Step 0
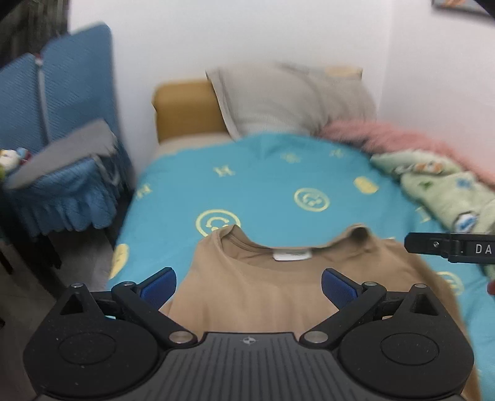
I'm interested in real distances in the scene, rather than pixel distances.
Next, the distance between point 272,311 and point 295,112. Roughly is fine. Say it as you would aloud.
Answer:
twenty-eight inches
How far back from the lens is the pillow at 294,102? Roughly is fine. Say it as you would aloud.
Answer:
twenty-nine inches
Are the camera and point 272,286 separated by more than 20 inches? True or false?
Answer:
false
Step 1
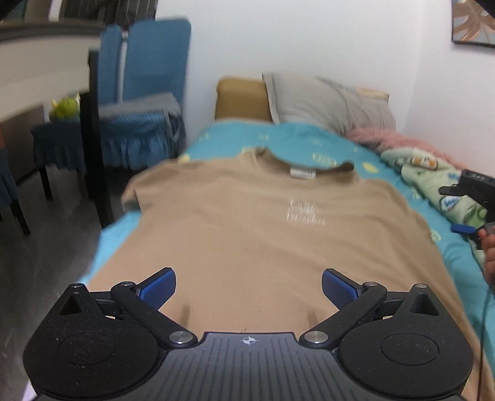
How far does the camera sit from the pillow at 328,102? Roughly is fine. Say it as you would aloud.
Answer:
thirty-seven inches
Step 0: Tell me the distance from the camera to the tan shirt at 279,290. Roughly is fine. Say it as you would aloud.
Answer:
eleven inches
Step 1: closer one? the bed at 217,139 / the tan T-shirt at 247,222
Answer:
the tan T-shirt
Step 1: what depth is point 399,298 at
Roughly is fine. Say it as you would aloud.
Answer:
three inches
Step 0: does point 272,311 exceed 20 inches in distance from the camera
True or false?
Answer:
false
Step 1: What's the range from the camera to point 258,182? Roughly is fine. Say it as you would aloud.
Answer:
seventeen inches
